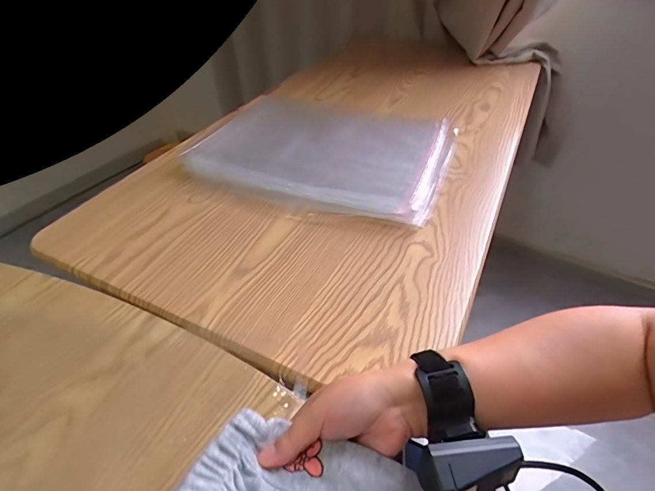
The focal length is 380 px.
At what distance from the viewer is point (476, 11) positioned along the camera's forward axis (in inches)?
40.56

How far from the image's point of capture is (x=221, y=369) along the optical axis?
0.393 metres

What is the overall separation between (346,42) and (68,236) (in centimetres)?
111.9

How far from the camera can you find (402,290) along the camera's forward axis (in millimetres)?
461

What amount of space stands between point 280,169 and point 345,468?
47.4 cm

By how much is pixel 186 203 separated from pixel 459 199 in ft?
1.401

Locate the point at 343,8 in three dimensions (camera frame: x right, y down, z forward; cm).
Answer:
(5.2, -77.3, 124.8)

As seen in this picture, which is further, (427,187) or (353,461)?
(427,187)

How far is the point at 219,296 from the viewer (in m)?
0.460

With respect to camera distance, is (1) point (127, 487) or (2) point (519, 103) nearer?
(1) point (127, 487)

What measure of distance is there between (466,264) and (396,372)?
24.4 cm

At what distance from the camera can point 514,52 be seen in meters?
1.061

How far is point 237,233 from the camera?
1.792 ft

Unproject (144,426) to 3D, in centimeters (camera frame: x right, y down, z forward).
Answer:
(-16.9, 16.8, 35.3)

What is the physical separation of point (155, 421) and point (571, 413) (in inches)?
13.99

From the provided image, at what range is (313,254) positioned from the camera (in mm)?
506

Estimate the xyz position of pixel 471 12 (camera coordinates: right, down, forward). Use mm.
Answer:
(394, -640, 1049)

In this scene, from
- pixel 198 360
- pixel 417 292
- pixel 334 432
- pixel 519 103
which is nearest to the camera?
pixel 334 432

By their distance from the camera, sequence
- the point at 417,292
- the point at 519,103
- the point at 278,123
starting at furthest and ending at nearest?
1. the point at 519,103
2. the point at 278,123
3. the point at 417,292

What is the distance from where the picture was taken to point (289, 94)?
931 millimetres

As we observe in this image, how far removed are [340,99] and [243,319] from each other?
611mm

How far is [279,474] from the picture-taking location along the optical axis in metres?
0.280

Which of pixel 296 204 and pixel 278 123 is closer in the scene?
pixel 296 204
